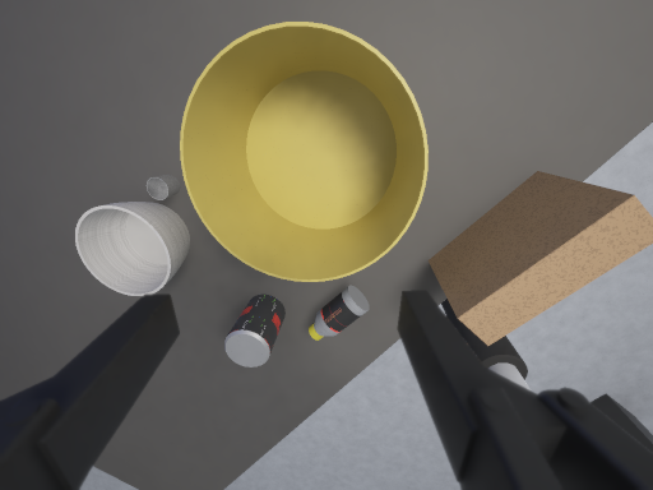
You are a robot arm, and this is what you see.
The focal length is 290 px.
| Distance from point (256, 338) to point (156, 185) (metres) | 0.29 metres |
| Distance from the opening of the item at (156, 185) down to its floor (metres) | 0.03 metres |
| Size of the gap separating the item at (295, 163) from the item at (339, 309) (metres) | 0.10 metres |
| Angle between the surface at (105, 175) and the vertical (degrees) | 90° |
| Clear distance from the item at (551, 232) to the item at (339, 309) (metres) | 0.12 metres |
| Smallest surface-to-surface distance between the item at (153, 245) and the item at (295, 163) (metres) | 0.13 metres |
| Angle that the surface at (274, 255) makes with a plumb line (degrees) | 2° |
